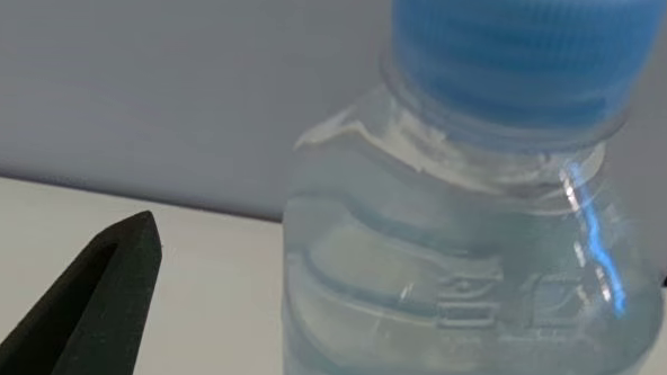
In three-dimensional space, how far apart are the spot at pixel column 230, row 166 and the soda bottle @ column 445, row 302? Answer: 0.203 m
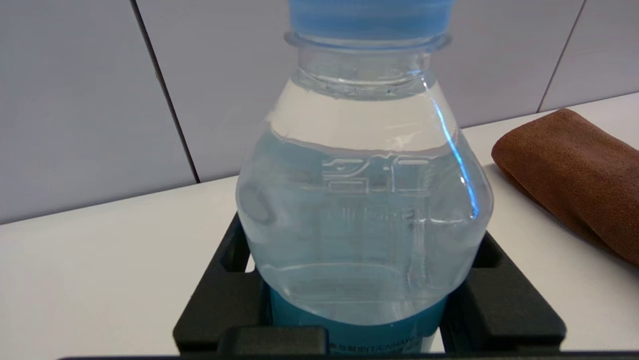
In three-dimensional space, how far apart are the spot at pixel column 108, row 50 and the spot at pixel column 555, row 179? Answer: 0.357 m
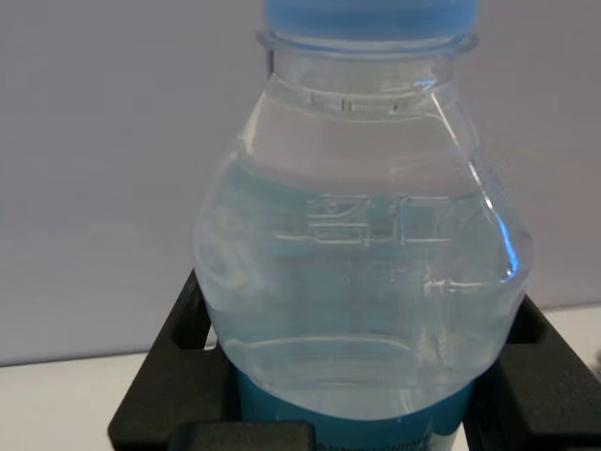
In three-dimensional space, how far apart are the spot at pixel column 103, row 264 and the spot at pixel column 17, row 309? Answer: 0.094 m
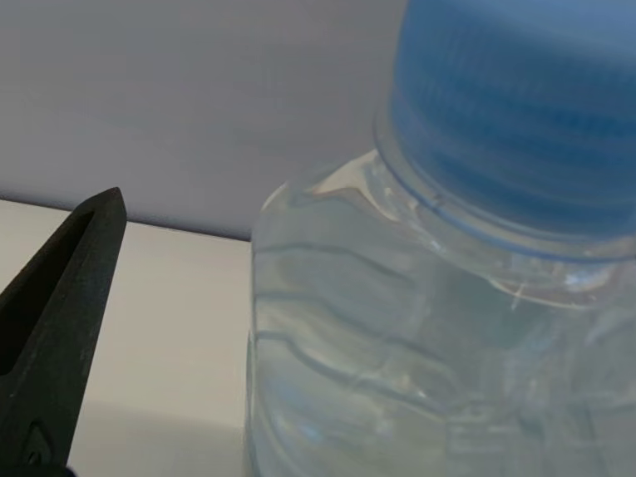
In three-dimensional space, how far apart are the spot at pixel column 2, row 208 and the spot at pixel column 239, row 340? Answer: 0.138 m
